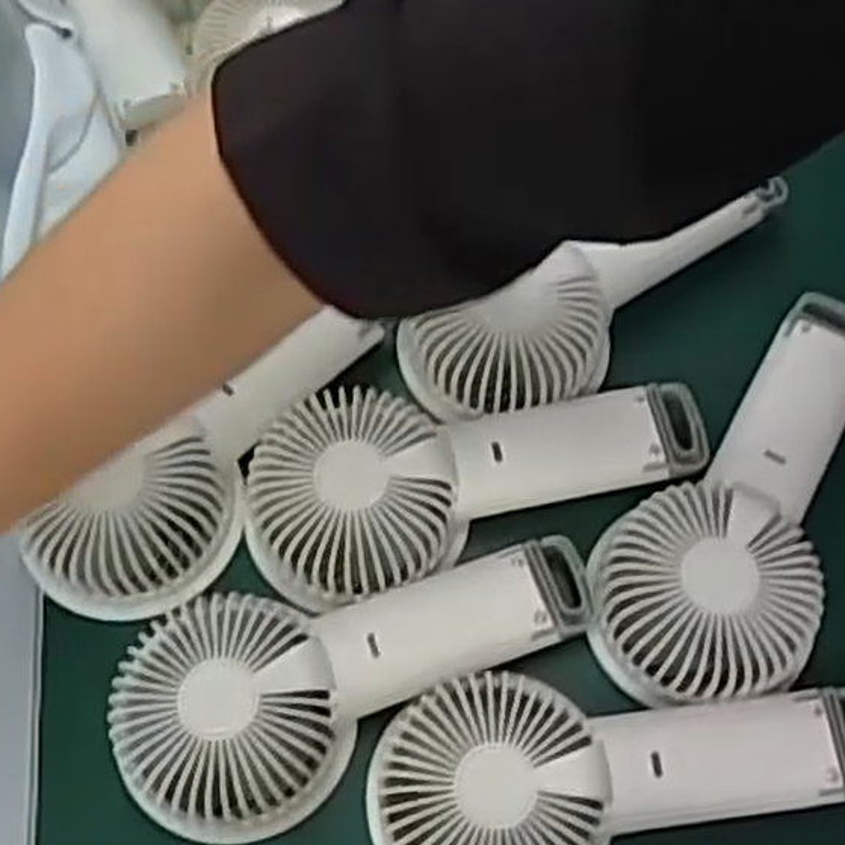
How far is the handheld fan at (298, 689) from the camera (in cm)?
41.1
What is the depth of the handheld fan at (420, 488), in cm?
43.7
